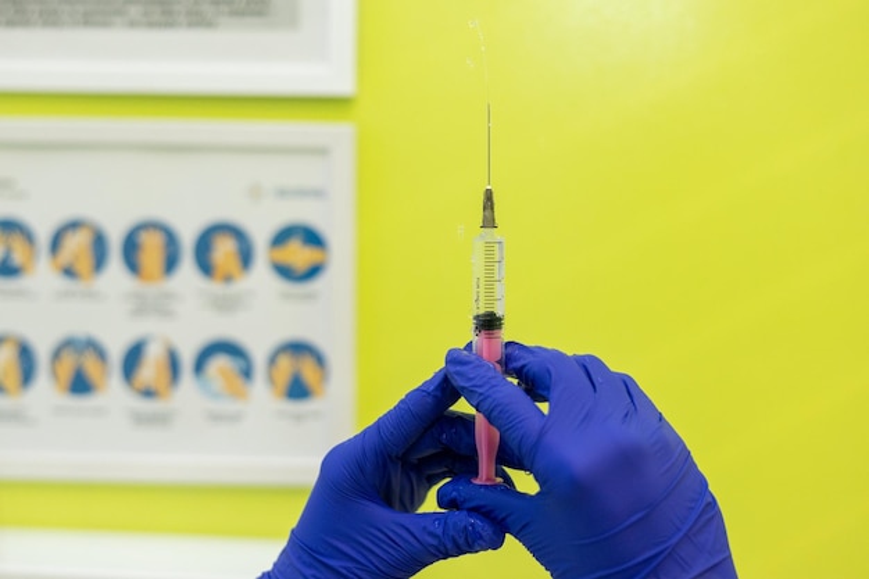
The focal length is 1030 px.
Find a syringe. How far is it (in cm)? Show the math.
Pixel: (489, 326)
Edges: (486, 482), (489, 185)
Apparent size = √((489 - 486)² + (482 - 185)²) = 297 px
True size ≈ 12.5 cm
Distance from the camera = focal length · true size / apparent size = 1030 · 12.5 / 297 = 43.4 cm
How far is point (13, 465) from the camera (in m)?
0.516
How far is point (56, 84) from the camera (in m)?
0.502
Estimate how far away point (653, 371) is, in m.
0.498
